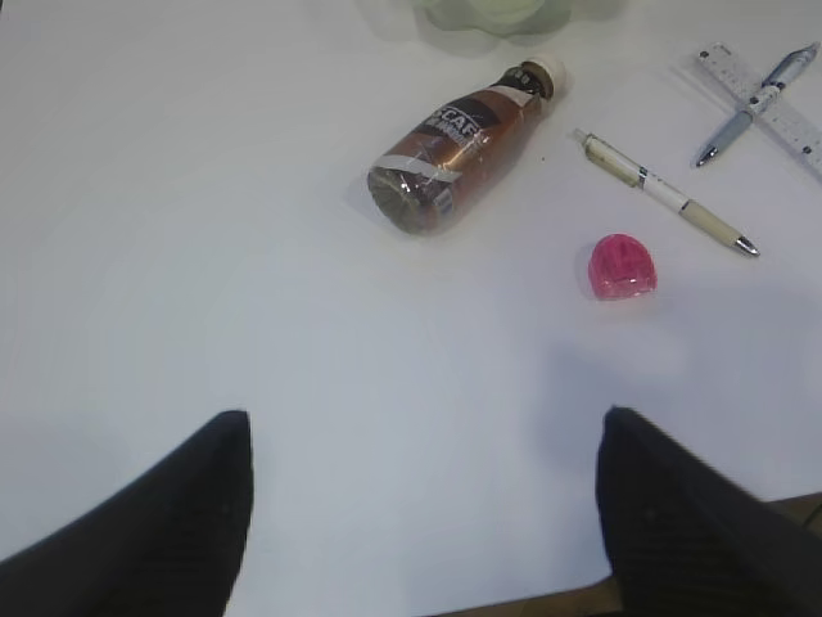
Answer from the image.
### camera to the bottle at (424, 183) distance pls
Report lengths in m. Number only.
0.395

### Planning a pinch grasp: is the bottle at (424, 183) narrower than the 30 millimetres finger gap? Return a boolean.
false

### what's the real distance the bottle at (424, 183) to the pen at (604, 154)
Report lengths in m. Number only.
0.142

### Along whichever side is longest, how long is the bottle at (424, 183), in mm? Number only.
169

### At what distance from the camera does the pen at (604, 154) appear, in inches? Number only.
17.7

